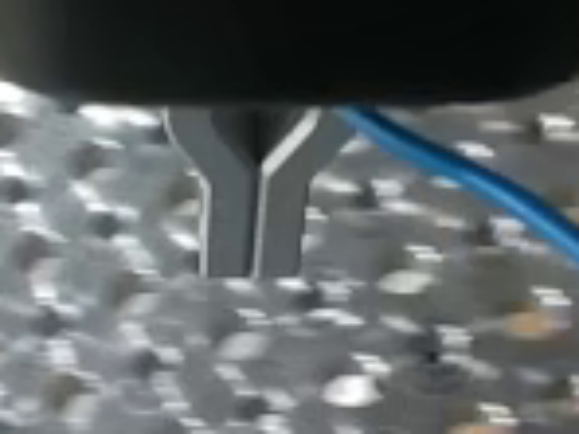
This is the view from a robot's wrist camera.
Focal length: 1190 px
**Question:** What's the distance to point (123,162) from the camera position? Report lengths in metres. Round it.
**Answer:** It's roughly 0.21 metres from the lens.

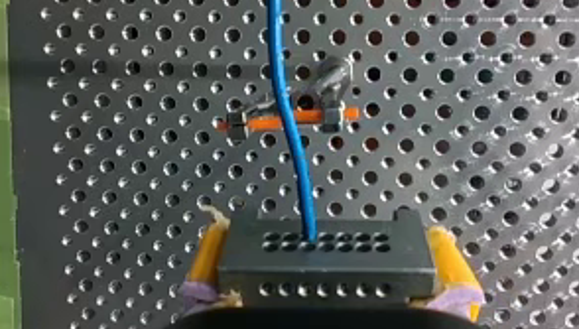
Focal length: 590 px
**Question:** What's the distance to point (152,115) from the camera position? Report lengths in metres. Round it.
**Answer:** It's roughly 0.35 metres from the lens.

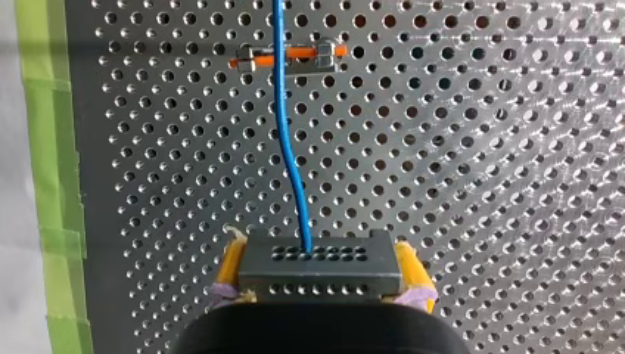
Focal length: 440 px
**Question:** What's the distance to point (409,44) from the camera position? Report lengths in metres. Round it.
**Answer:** It's roughly 0.30 metres from the lens.

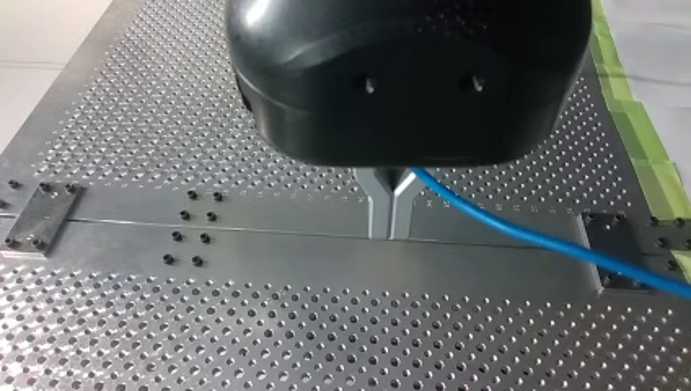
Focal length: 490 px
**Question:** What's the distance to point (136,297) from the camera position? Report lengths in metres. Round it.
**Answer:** It's roughly 0.50 metres from the lens.

